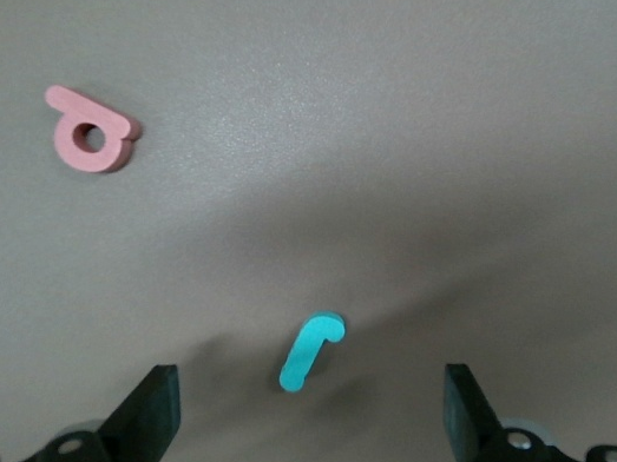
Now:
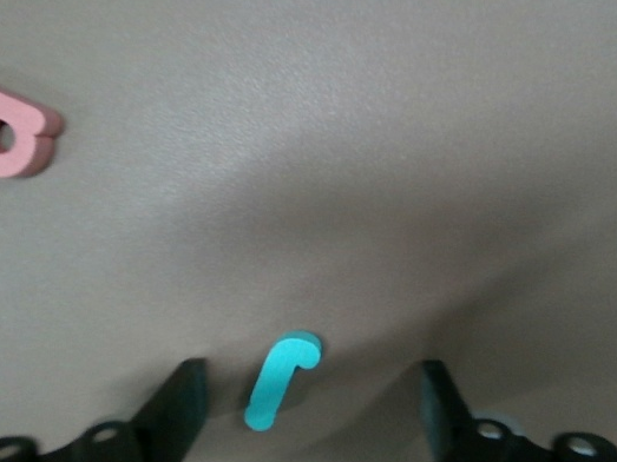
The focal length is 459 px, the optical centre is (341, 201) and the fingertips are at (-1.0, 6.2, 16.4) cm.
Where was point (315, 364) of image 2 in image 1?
[340, 338]
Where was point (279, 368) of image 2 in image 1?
[309, 340]
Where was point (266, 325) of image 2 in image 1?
[298, 306]
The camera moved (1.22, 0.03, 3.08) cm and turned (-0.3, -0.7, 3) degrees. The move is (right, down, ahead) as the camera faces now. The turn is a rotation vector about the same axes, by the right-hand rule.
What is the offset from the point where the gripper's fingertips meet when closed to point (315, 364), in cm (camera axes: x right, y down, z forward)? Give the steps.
In image 1: (340, 338)
Lens distortion: small
With the camera's turn undone = (340, 338) rotated by (0.3, 0.7, -3) degrees = (353, 335)
Shift in x = 353 - 315 = 38 px
Pixels from centre = 353 - 341 = 12 px
Depth = (focal length · move right - pixels from centre · move ahead) / shift = (459 · 1.22 - 12 · 3.08) / 38 = (559.98 - 36.96) / 38 = 523.02 / 38 = 13.8 cm
Right of the camera = (x - centre x) · depth / focal length = (315 - 341) · 13.8 / 459 = -0.8 cm
Down from the camera = (y - centre y) · depth / focal length = (364 - 201) · 13.8 / 459 = 4.9 cm
From the fingertips = (right, down, depth) - fingertips = (-0.8, 4.9, 13.8) - (-1.0, 6.2, 16.4) = (0.2, -1.3, -2.6) cm
Between the fingers? maybe
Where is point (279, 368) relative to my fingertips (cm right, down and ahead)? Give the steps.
In image 1: (309, 340)
Lens distortion: small
With the camera's turn undone = (309, 340) rotated by (0.3, 0.7, -3) degrees = (322, 339)
Shift in x = 322 - 279 = 43 px
Pixels from centre = 322 - 341 = -19 px
Depth = (focal length · move right - pixels from centre · move ahead) / shift = (459 · 1.22 - (-19) · 3.08) / 43 = (559.98 - (-58.52)) / 43 = 618.5 / 43 = 14.4 cm
Right of the camera = (x - centre x) · depth / focal length = (279 - 341) · 14.4 / 459 = -1.9 cm
Down from the camera = (y - centre y) · depth / focal length = (368 - 201) · 14.4 / 459 = 5.2 cm
From the fingertips = (right, down, depth) - fingertips = (-1.9, 5.2, 14.4) - (-1.0, 6.2, 16.4) = (-0.9, -1.0, -2.0) cm
Between the fingers? maybe
